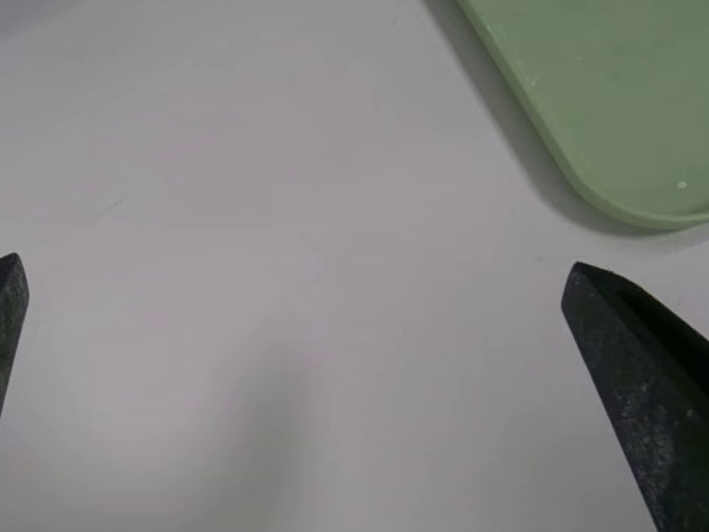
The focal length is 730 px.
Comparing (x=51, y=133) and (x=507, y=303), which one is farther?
(x=51, y=133)

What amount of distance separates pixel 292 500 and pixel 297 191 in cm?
10.6

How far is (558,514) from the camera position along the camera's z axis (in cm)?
22.4

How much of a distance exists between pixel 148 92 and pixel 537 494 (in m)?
0.197

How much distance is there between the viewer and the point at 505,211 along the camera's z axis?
0.844ft

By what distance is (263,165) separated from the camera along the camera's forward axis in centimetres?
26.3

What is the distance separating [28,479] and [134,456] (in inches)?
1.47

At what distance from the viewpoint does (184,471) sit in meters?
0.227

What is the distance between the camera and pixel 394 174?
26.2 cm

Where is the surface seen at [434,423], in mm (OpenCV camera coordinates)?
(24, 50, 233)

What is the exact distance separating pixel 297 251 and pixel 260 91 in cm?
6.6

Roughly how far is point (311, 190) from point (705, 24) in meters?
0.148

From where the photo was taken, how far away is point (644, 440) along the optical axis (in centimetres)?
10.6

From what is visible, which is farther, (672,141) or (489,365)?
(672,141)

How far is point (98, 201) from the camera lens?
259 millimetres

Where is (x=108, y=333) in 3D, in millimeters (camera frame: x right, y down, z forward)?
(-86, 24, 242)

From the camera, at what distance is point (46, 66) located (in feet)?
0.916

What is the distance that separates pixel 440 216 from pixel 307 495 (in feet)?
0.340

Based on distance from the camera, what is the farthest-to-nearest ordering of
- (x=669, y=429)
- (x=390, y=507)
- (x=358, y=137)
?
1. (x=358, y=137)
2. (x=390, y=507)
3. (x=669, y=429)

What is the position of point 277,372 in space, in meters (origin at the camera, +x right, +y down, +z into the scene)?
(-0.026, 0.035, 0.238)

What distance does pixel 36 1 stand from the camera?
29.0 cm

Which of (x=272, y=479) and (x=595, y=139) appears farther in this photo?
(x=595, y=139)

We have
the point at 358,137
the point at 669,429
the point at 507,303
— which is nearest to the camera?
the point at 669,429
